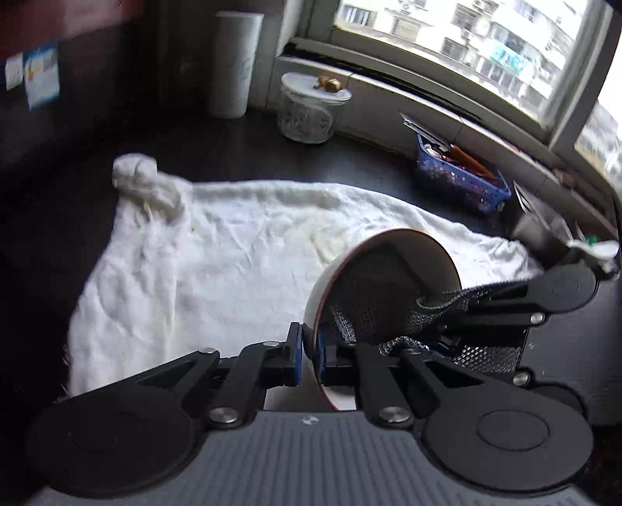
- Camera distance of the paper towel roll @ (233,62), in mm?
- The estimated depth of the paper towel roll @ (233,62) from the camera is 355 millimeters.
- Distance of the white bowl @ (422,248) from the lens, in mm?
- The estimated depth of the white bowl @ (422,248) from the camera is 165 millimeters.
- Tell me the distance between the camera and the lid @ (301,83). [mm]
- The lid @ (301,83) has a depth from the camera of 361 millimeters.
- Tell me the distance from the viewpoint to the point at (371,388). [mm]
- The camera sees the point at (371,388) at a depth of 72 millimeters.
